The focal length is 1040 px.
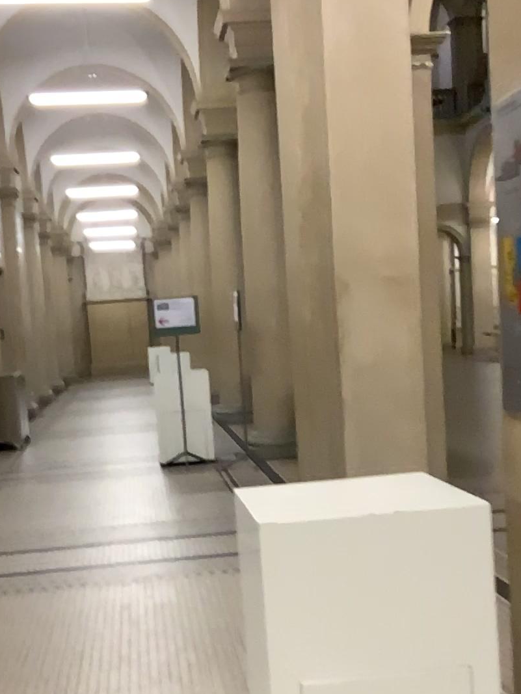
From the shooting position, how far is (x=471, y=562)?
266cm

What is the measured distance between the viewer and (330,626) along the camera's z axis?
8.54 feet

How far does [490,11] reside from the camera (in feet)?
10.2

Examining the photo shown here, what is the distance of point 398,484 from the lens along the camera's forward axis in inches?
113

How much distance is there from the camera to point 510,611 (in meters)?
3.09

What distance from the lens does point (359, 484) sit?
2.89 meters

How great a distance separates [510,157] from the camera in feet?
9.43

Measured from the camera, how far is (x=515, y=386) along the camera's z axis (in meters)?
3.02

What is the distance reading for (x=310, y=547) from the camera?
2.61 m
